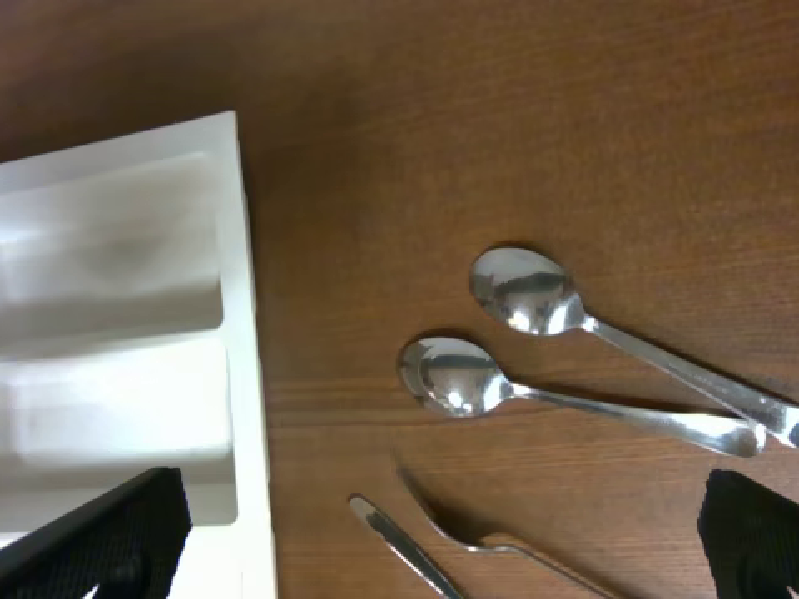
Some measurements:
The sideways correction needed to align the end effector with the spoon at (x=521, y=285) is 45 millimeters to the right.
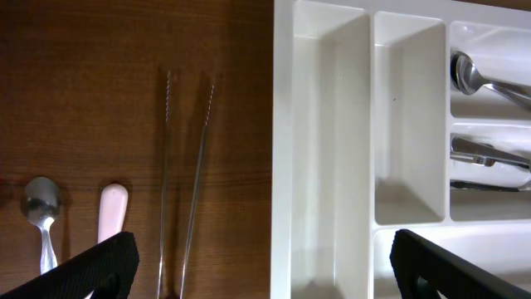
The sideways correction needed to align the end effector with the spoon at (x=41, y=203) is 192 millimeters to the left.
